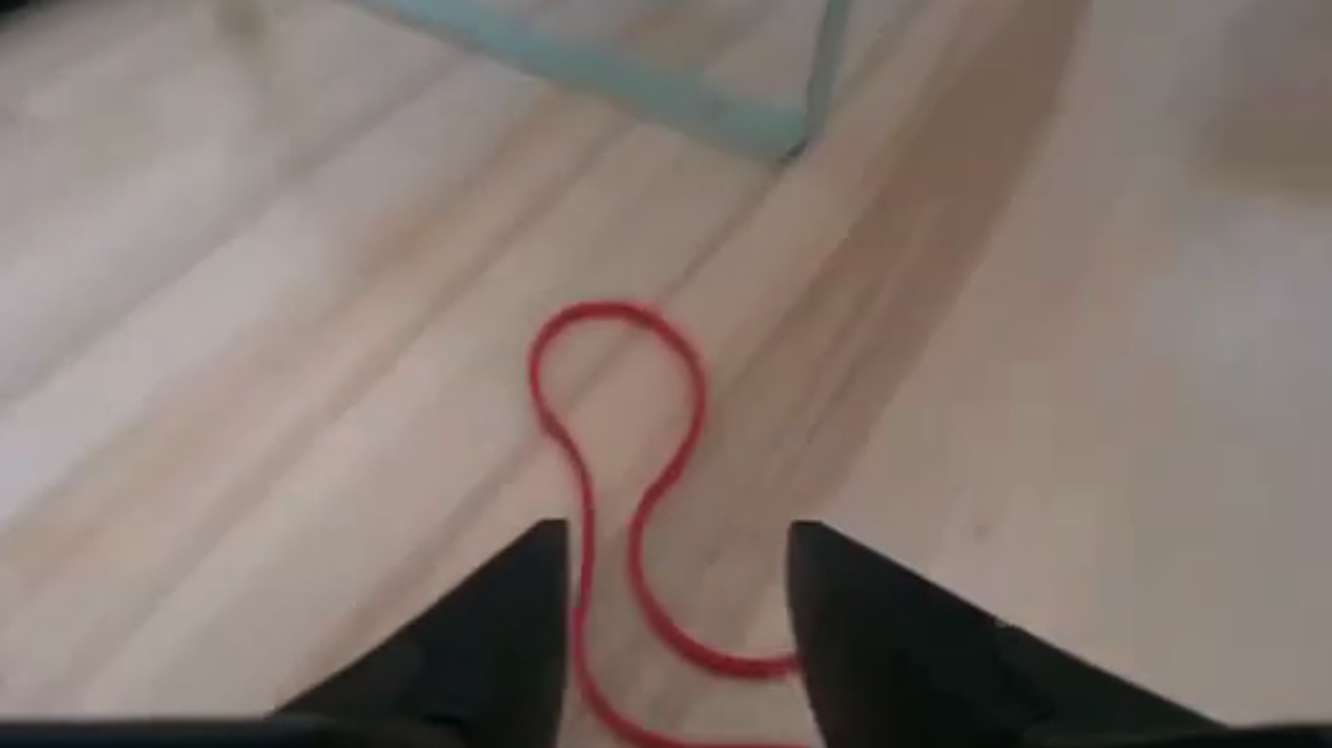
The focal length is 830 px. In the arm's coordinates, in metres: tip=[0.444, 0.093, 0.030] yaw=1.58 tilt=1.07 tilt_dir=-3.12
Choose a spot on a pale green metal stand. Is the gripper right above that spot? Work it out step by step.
Pale green metal stand: pixel (741, 121)
Where the gripper would land: (677, 658)
Gap right in the image: about 0.022 m
Gap up in the image: about 0.138 m
Image right, in the arm's axes = (cos(yaw), sin(yaw)) = (cos(1.58), sin(1.58)) = (-0.009, 1.000)
Image up, in the arm's axes = (-sin(yaw), cos(yaw)) = (-1.000, -0.009)
Move = gap right * image right + gap up * image up = 0.022 * (-0.009, 1.000) + 0.138 * (-1.000, -0.009) = (-0.138, 0.021) m
Target = tip + move = (0.444, 0.093) + (-0.138, 0.021) = (0.306, 0.114) m
Length of the move = sqrt((-0.138)^2 + 0.021^2) = 0.140 m
Lined up (within 0.02 m)? 0.140 >= 0.02, so no
